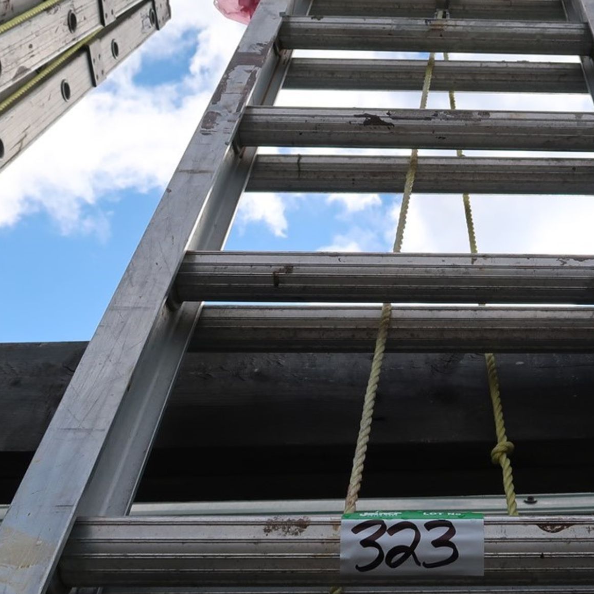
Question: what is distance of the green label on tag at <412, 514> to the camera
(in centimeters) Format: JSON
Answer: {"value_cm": 69.2}

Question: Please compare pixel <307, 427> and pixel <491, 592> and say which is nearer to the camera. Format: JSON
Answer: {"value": "pixel <491, 592>"}

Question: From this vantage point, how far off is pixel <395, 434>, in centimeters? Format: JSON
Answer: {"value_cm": 93.6}

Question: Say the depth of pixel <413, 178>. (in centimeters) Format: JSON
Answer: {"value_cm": 105.3}

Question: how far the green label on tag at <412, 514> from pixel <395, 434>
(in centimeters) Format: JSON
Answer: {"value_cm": 24.6}

